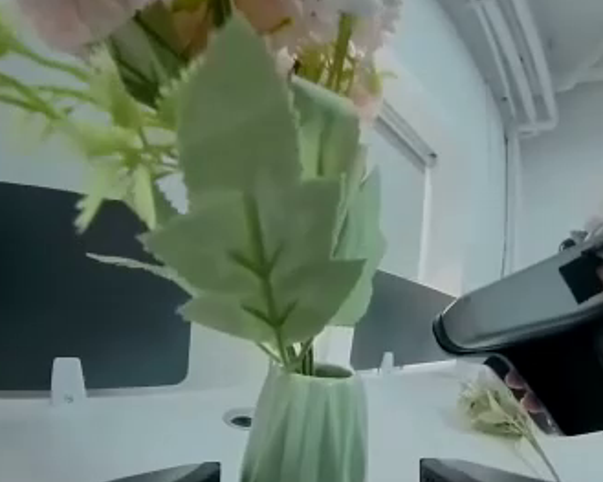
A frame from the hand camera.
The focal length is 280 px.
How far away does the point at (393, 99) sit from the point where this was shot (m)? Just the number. 1.09
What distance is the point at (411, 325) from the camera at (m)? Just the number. 0.68
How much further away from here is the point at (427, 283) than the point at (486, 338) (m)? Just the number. 1.13
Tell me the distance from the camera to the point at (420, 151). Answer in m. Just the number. 1.29
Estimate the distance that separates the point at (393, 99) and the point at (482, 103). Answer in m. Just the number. 1.08
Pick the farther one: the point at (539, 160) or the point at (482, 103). point at (539, 160)
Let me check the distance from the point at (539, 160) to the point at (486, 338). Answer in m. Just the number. 2.86
